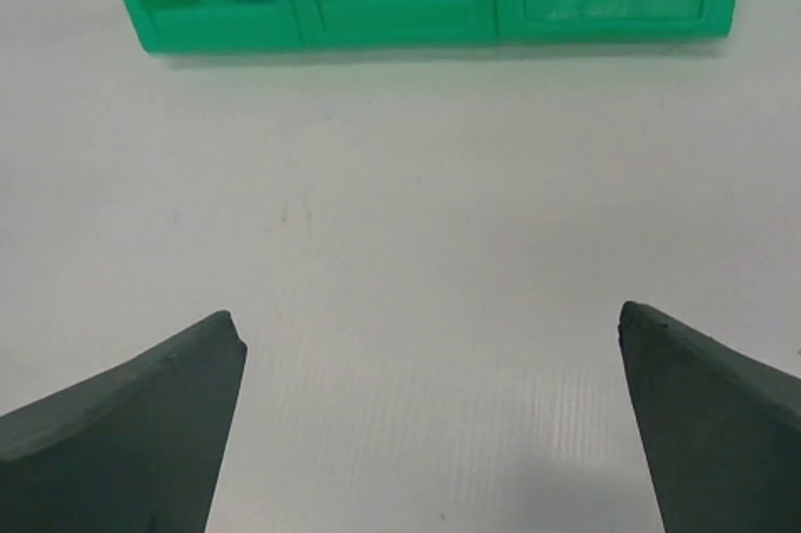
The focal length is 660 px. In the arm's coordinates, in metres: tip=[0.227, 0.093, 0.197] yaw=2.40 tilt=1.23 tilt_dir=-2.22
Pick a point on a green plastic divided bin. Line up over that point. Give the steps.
Green plastic divided bin: at (687, 2)
Where the gripper would land: (535, 400)
Offset right in the image ≈ 0.090 m
Offset up in the image ≈ 0.190 m
Image right, in the arm's axes = (cos(yaw), sin(yaw)) = (cos(2.40), sin(2.40)) = (-0.737, 0.675)
Image up, in the arm's axes = (-sin(yaw), cos(yaw)) = (-0.675, -0.737)
Move = offset right × image right + offset up × image up = 0.090 × (-0.737, 0.675) + 0.190 × (-0.675, -0.737) = (-0.195, -0.079) m
Target = tip + move = (0.227, 0.093) + (-0.195, -0.079) = (0.032, 0.014) m
Distance to move = √((-0.195)² + (-0.079)²) = 0.210 m
Lined up already (within 0.02 m)? 0.210 ≥ 0.02, so no
